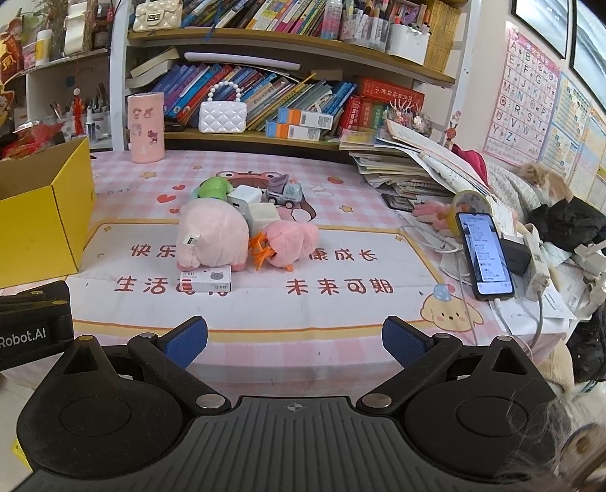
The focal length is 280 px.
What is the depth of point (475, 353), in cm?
7.4
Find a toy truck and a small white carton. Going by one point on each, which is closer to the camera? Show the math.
Toy truck: pixel (286, 193), depth ≈ 45.7 cm
Small white carton: pixel (208, 279), depth ≈ 28.4 cm
Depths: 28.4 < 45.7
Closer to the camera: small white carton
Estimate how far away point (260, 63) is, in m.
0.617
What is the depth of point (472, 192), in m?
0.444
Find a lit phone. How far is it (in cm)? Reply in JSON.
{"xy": [483, 252], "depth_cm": 37.1}
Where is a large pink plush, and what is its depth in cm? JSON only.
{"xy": [212, 235], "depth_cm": 26.5}
